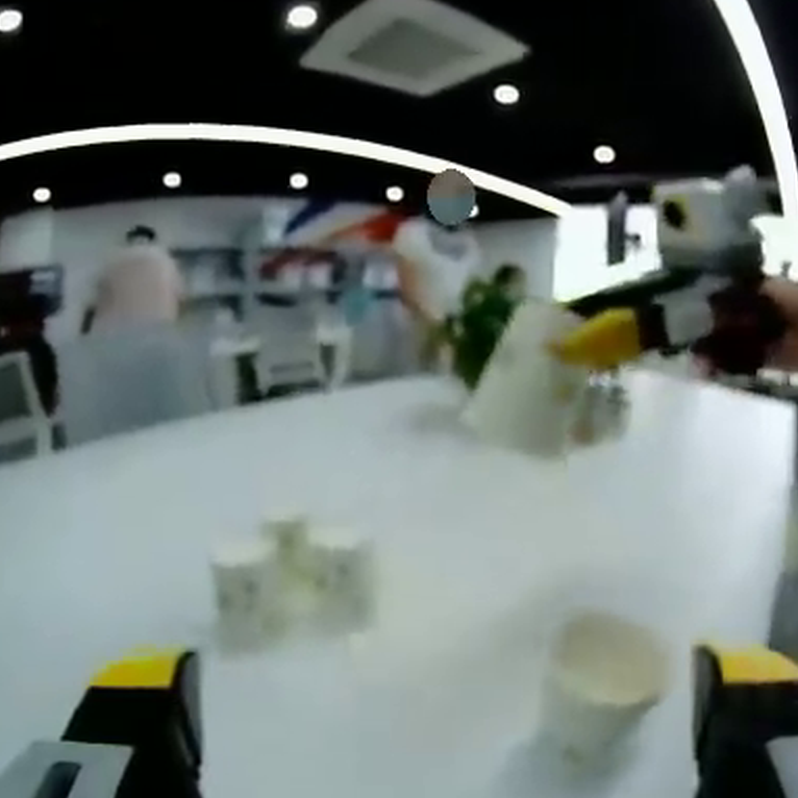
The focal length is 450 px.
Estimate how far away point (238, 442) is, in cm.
83.9
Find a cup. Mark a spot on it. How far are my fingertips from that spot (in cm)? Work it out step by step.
Where the fingertips would meet: pixel (427, 635), depth ≈ 12.4 cm
Cup: pixel (521, 409), depth ≈ 25.0 cm
Forward = object depth - fingertip depth = 25.0 - 12.4 = 12.6 cm
Right of the fingertips ≈ 5.2 cm
Down from the fingertips ≈ -8.2 cm
Straight-line distance = √(forward² + right² + down²) = √(12.6² + 5.2² + (-8.2)²) = 15.9 cm
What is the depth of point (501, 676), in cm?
31.4
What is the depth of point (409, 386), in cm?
136.8
